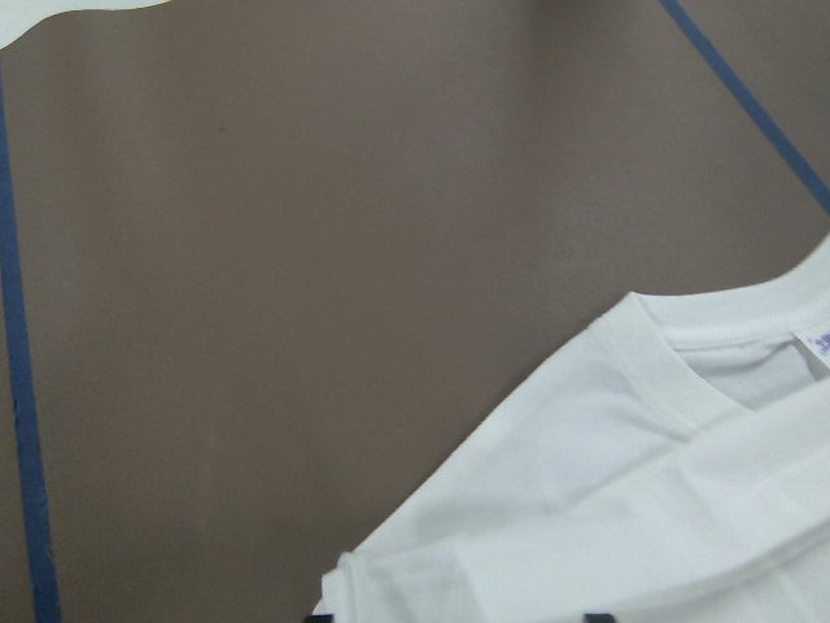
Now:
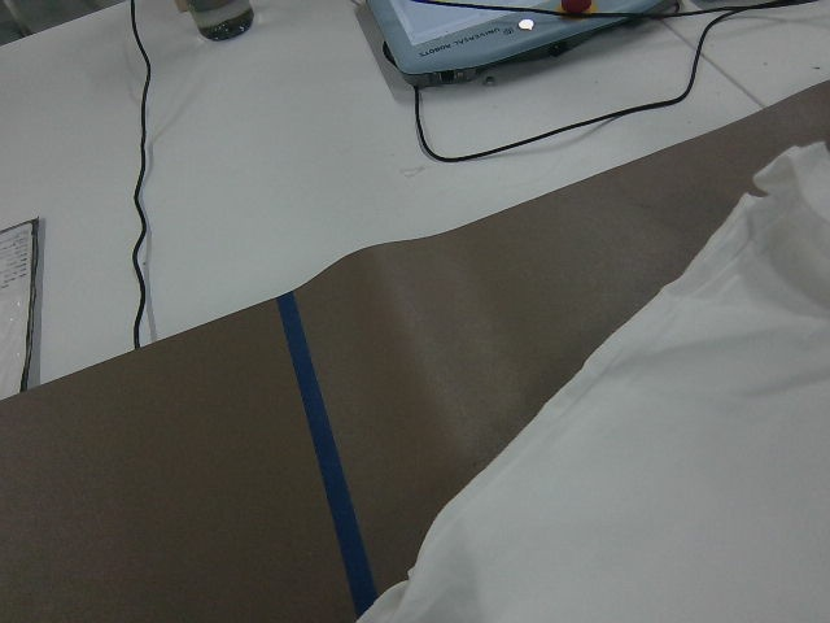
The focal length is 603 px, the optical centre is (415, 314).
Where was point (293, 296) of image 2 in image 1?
out of view
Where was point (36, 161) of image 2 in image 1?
out of view
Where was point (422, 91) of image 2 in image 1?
out of view
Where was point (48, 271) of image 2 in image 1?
out of view
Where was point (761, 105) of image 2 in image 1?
out of view
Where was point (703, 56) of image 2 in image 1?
out of view
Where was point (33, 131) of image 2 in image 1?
out of view
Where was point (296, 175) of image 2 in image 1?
out of view
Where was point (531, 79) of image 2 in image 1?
out of view
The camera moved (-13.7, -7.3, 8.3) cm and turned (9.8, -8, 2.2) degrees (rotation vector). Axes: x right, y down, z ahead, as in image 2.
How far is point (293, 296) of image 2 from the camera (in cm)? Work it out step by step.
Same point in image 1: out of view, so can't triangulate
Estimated depth ≈ 33.7 cm
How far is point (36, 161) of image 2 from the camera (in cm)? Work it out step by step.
Same point in image 1: out of view, so can't triangulate
Estimated depth ≈ 64.1 cm
